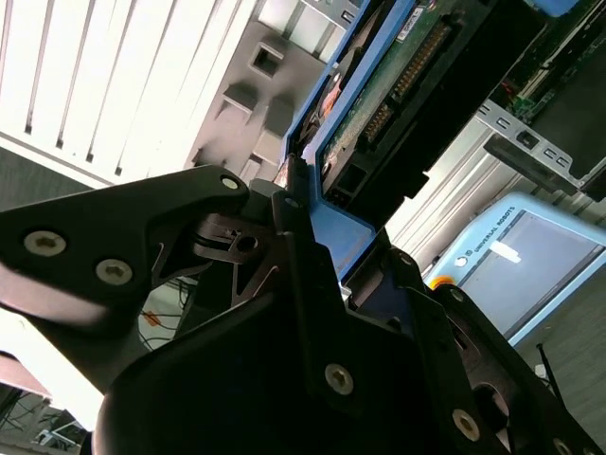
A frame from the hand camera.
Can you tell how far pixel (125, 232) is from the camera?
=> 8cm
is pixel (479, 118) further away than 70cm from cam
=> no
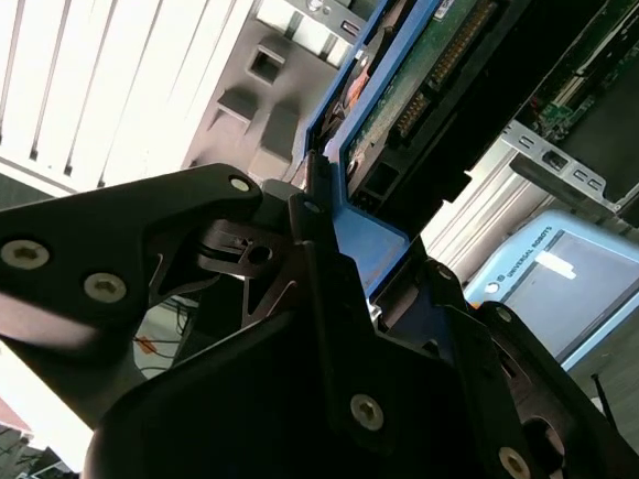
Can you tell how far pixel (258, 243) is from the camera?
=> 11cm
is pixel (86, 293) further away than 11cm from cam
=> no
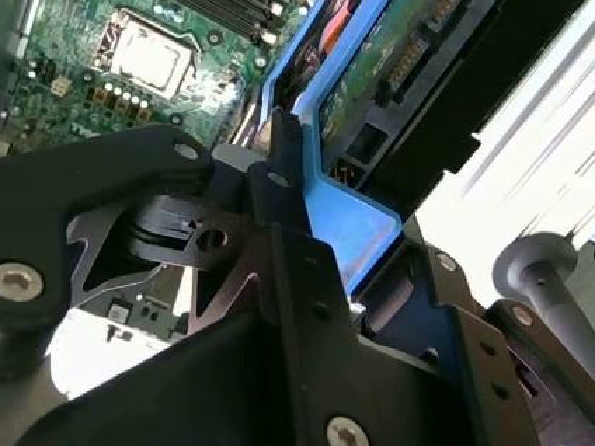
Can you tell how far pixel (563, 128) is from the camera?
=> 47cm
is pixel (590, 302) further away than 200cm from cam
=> no
